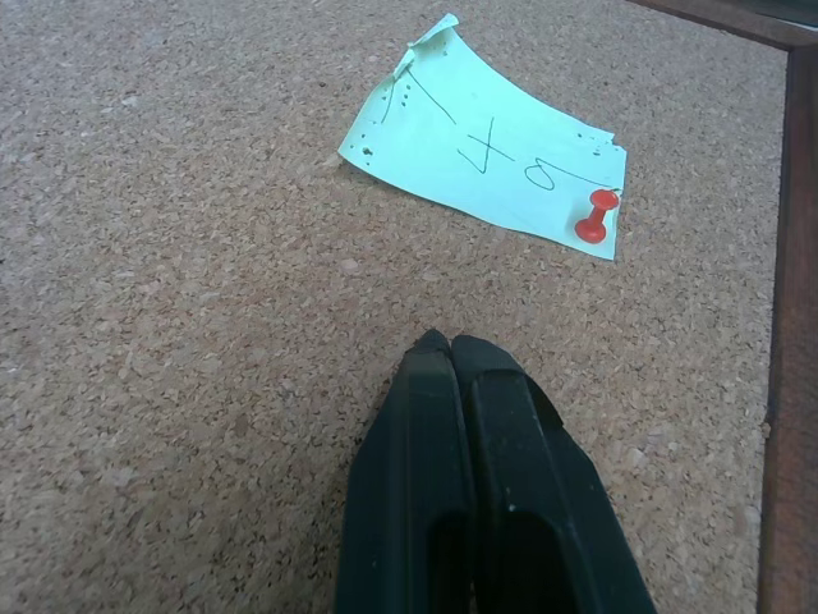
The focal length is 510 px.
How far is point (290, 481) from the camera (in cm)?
9.0
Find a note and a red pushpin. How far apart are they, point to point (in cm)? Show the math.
Note: pixel (447, 131), depth ≈ 14.7 cm
Red pushpin: pixel (589, 229), depth ≈ 12.9 cm
Gap in the image plane ≈ 4.7 cm
Depth gap = 14.7 - 12.9 = 1.8 cm
Straight-line distance = sqrt(gap in the image plane^2 + depth gap^2) = sqrt(4.7^2 + 1.8^2) = 5.0 cm
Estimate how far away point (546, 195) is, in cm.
13.8
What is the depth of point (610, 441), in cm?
10.1
